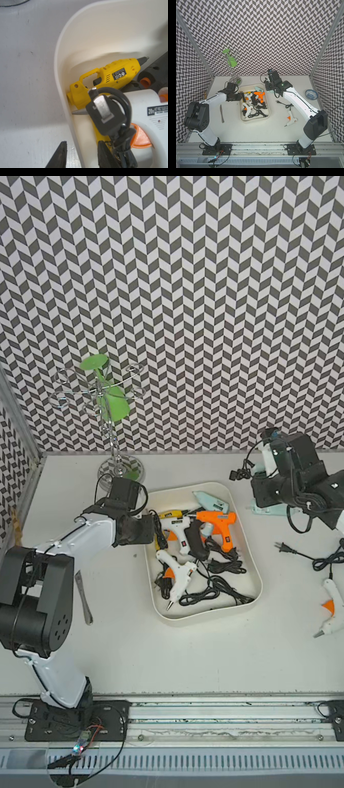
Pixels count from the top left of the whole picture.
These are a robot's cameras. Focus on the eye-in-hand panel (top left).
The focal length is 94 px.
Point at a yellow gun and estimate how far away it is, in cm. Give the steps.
Location: (117, 72)
Opposite edges: (68, 99), (145, 57)
Size in the image = √((145 - 68)² + (99 - 57)²) = 88 px
True size ≈ 11.8 cm
Distance from the camera = focal length × true size / size in the image = 94 × 11.8 / 88 = 12.6 cm
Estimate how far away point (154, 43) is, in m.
0.137
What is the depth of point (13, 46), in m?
0.142
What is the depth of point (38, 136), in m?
0.137
